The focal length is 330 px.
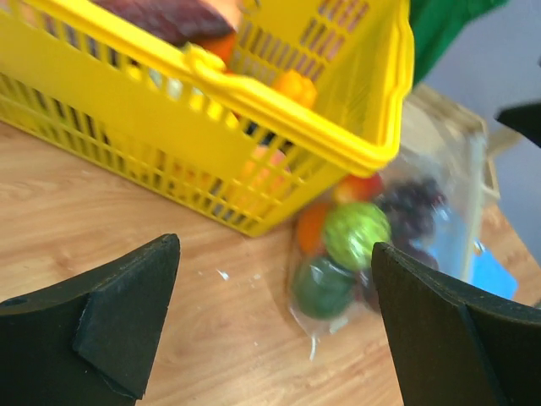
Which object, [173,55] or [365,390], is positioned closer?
[173,55]

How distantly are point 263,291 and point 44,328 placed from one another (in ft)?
1.163

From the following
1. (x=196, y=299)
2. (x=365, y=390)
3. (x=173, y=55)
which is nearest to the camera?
(x=173, y=55)

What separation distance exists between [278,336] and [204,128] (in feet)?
0.836

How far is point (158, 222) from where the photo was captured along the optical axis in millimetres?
399

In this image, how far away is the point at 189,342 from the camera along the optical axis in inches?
13.74

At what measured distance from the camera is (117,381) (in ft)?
0.313

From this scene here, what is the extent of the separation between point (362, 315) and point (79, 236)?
0.363 meters

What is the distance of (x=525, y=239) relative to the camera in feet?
2.381

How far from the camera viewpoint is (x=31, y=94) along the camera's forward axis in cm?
30.6

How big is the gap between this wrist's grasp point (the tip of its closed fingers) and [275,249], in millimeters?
297

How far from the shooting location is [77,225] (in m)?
0.361

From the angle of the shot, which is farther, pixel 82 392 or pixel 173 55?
pixel 173 55

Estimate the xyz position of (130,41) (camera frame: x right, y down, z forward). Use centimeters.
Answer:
(-9.1, -10.3, 20.4)

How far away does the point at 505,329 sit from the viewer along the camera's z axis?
0.205ft

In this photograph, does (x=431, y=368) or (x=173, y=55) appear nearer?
(x=431, y=368)

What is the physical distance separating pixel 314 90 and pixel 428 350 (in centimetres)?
45.5

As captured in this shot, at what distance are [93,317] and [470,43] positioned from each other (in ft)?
3.015

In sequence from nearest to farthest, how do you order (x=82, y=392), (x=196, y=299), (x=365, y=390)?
(x=82, y=392) → (x=196, y=299) → (x=365, y=390)

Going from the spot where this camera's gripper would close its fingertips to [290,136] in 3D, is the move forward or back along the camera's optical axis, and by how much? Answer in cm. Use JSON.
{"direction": "forward", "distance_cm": 8.4}

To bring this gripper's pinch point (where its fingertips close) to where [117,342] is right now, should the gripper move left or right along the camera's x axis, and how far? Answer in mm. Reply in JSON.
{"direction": "left", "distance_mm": 46}

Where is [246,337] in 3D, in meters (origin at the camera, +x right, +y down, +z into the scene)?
(-0.033, 0.149, 0.375)

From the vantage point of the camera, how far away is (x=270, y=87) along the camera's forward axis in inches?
20.48

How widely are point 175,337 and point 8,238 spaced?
0.645ft

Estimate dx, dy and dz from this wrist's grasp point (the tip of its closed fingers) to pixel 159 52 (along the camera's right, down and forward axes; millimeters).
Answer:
(-72, -115, 56)

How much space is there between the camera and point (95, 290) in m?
0.084

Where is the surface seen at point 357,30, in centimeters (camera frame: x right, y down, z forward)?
(11.1, -23.9, 44.5)
